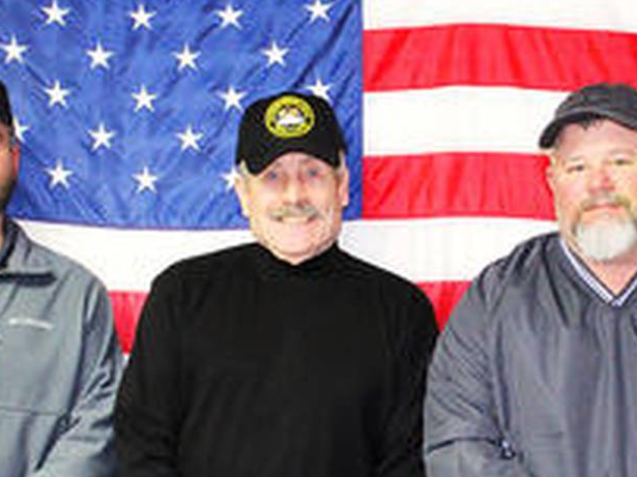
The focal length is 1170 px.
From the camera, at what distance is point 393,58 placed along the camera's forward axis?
10.8 ft

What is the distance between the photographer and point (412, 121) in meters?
3.27

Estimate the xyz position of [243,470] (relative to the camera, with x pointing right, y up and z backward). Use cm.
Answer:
(-16, -51, -263)

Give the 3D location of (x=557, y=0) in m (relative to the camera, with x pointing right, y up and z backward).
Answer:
(0.66, 0.66, -3.21)

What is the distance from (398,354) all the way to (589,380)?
501 mm

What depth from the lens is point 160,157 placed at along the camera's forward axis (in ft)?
11.2

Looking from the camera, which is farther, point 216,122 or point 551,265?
point 216,122

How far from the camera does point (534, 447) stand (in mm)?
2379

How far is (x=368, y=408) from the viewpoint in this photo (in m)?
2.65

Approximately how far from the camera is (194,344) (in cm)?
272

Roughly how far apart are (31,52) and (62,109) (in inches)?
7.4

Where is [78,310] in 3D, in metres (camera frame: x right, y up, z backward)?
(-0.58, -0.18, -2.99)

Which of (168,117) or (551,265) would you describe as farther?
(168,117)

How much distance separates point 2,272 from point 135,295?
515 mm

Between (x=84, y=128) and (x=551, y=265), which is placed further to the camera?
(x=84, y=128)

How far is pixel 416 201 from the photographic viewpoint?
128 inches

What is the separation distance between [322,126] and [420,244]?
0.54m

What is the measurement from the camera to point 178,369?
2712 mm

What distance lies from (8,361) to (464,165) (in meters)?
1.28

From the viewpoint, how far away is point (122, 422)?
2.73 metres

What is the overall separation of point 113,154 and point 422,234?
2.99ft
